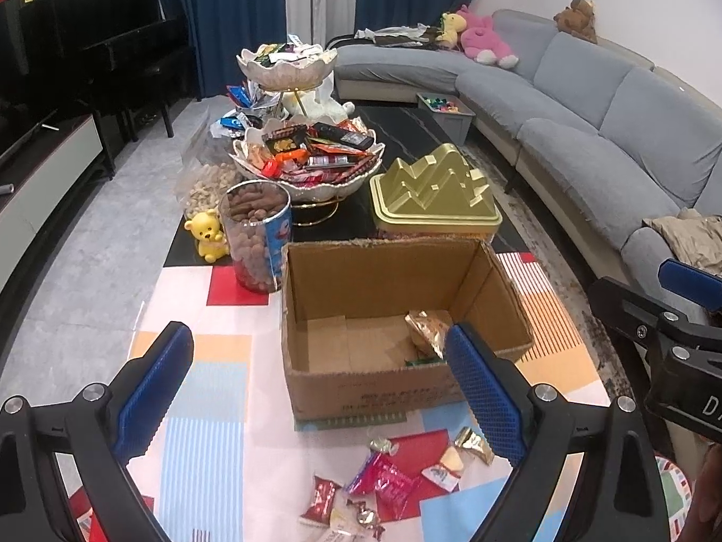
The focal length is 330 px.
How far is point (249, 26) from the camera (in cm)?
211.0
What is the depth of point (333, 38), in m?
2.260
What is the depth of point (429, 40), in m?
1.884
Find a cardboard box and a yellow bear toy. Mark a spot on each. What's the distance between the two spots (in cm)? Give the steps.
Cardboard box: at (348, 348), depth ~ 40.1 cm
Yellow bear toy: at (203, 226), depth ~ 49.7 cm
Offset across the image ~ 27.2 cm
Depth offset = 49.7 - 40.1 = 9.6 cm
Total distance = sqrt(offset across the image**2 + depth offset**2) = sqrt(27.2**2 + 9.6**2) = 28.8 cm
